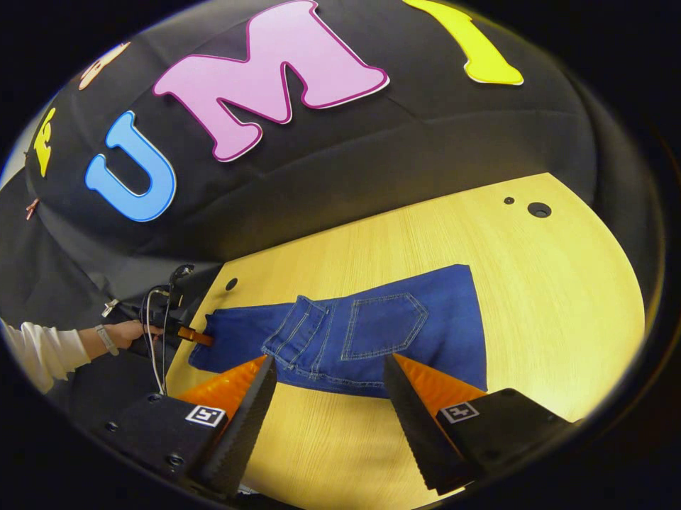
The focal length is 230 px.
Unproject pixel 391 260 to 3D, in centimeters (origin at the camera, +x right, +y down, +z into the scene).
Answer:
(10.4, 1.2, 45.4)

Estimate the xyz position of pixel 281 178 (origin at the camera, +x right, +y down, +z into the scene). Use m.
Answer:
(-0.118, -0.179, 0.432)

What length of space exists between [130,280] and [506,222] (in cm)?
115.3

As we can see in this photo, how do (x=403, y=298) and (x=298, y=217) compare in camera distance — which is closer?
(x=403, y=298)

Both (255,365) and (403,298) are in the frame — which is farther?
(403,298)

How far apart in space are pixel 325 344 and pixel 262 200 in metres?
0.37

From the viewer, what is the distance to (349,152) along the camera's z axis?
0.39 metres

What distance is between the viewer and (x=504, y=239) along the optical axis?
344 mm

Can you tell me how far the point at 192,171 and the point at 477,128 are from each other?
0.59 m

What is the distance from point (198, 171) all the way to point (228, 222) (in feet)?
0.57

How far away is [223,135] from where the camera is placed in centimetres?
33.3

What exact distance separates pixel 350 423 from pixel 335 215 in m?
0.48

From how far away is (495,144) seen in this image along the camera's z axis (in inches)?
13.01

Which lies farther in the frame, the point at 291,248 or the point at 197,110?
the point at 291,248

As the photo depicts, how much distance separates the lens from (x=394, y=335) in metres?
0.30

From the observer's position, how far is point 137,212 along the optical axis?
1.385 ft

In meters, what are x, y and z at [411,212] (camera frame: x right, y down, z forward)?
(0.167, -0.114, 0.506)

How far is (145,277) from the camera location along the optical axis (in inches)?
23.39

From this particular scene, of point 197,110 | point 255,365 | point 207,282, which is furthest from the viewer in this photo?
point 207,282

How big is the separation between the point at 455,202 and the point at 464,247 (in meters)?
0.14

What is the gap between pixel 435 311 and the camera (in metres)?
0.30

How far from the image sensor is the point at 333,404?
0.852 feet

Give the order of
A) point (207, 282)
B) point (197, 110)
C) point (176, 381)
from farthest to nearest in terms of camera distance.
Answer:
1. point (207, 282)
2. point (176, 381)
3. point (197, 110)
